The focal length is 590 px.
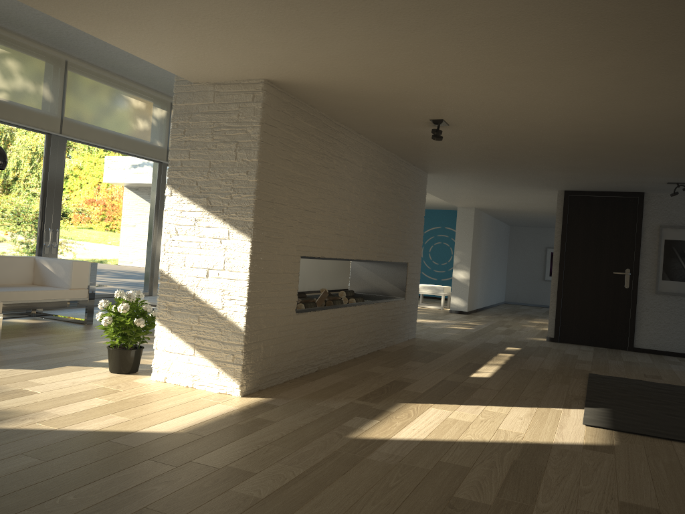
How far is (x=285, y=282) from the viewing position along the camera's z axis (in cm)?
405

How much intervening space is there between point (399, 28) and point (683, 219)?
5.86 m

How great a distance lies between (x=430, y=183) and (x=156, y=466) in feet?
20.1

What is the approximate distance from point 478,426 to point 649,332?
482cm

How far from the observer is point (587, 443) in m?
3.19

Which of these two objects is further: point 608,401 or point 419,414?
point 608,401

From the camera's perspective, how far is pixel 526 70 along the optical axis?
312 cm

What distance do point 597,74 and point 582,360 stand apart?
3.92 meters

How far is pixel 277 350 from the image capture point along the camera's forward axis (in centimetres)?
399

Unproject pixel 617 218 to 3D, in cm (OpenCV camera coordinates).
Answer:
(343, -38, 740)

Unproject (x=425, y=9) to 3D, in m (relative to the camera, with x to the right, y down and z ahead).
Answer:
(0.34, -0.99, 2.45)

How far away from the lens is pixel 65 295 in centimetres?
584

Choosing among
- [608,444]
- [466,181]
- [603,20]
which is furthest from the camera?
[466,181]

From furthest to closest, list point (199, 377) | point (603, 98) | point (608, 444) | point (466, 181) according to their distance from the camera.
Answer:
point (466, 181) → point (199, 377) → point (603, 98) → point (608, 444)

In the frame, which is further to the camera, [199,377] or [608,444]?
[199,377]

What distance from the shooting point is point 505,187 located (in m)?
7.72

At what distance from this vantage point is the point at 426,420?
341 centimetres

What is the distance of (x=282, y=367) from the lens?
408 centimetres

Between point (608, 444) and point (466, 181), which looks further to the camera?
point (466, 181)

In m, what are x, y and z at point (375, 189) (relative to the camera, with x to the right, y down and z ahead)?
(0.31, -0.56, 5.52)

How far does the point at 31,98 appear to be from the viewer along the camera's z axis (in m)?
6.67

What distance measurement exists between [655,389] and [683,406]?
24.0 inches

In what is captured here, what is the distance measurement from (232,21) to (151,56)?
0.84m
